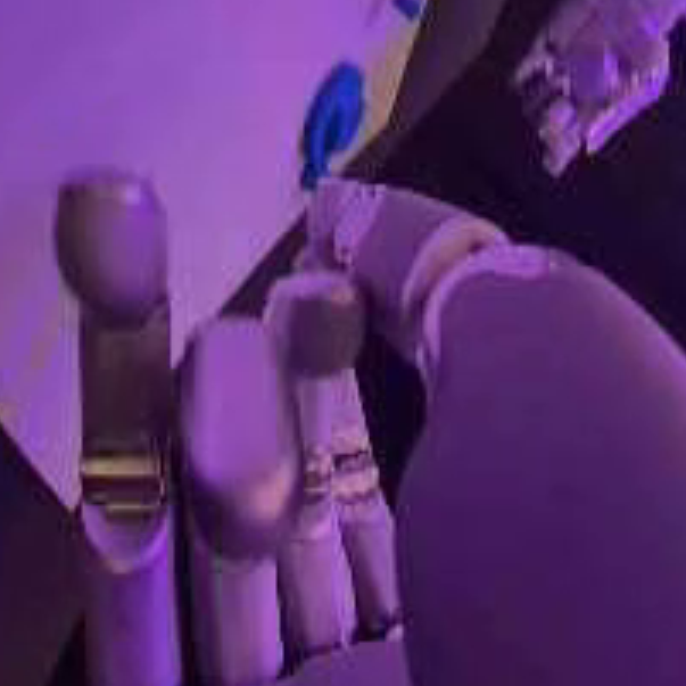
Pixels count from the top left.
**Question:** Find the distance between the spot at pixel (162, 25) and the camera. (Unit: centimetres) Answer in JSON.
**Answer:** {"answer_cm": 13.4}

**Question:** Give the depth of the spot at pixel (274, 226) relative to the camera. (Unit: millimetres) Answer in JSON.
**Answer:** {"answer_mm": 327}

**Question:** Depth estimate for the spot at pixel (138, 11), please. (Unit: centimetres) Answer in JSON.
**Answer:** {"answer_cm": 12.2}

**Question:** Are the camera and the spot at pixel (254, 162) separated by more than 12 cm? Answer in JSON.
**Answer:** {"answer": true}

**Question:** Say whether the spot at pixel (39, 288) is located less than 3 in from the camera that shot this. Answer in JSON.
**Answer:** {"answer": false}

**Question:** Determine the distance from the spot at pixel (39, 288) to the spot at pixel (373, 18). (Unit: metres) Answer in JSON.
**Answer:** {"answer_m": 0.244}

